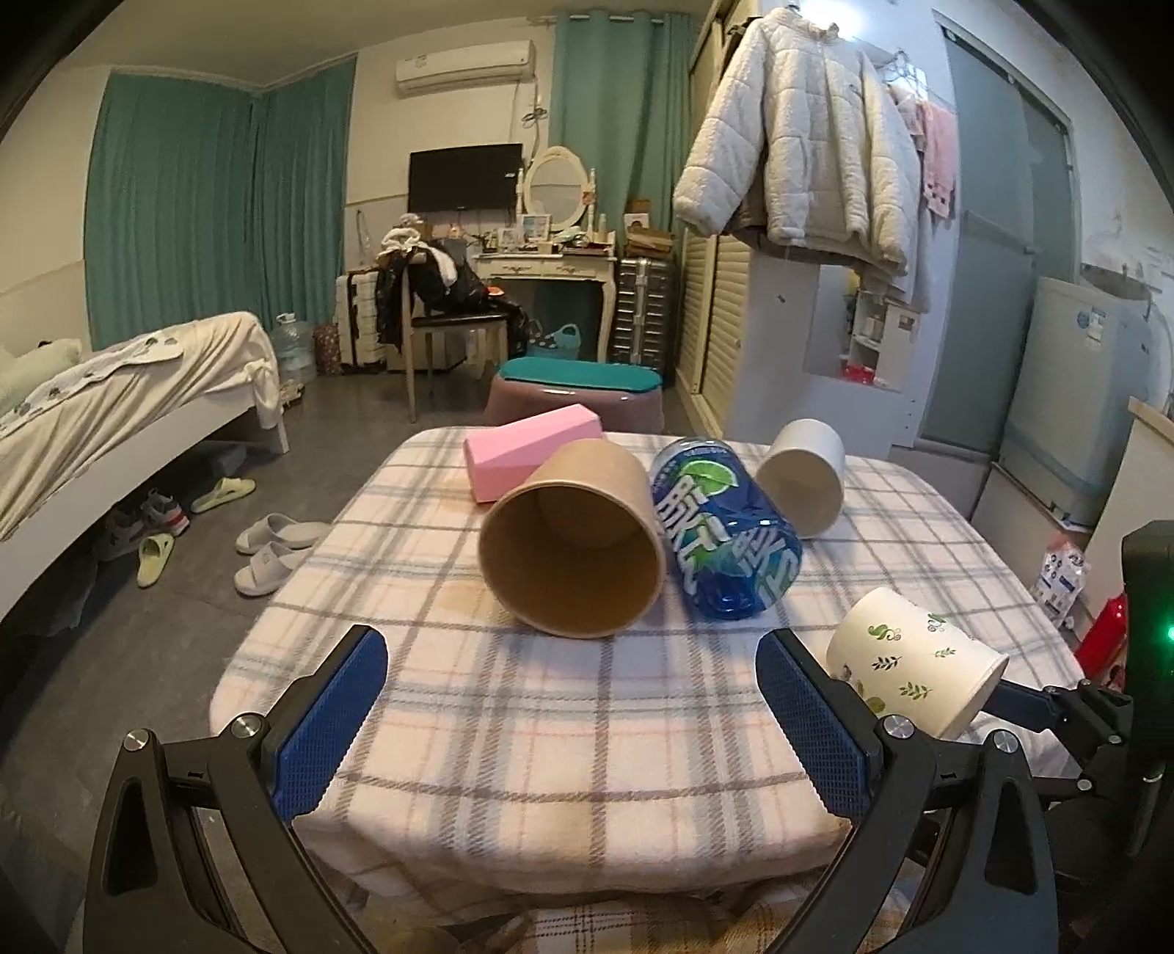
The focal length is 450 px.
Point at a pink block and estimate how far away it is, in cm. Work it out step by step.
Position in the image: (529, 448)
Edges: (467, 470), (604, 434)
Apparent size = √((604 - 467)² + (470 - 434)²) = 142 px
Actual size ≈ 10.3 cm
Distance from the camera = focal length · actual size / apparent size = 450 · 10.3 / 142 = 32.6 cm
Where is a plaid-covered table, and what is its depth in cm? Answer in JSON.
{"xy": [514, 720], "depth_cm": 18.2}
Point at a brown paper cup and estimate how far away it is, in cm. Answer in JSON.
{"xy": [573, 544], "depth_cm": 28.9}
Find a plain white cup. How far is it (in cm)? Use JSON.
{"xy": [804, 478], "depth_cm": 29.1}
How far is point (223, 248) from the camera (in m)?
2.210
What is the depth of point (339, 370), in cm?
256.5
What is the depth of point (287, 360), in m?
2.248
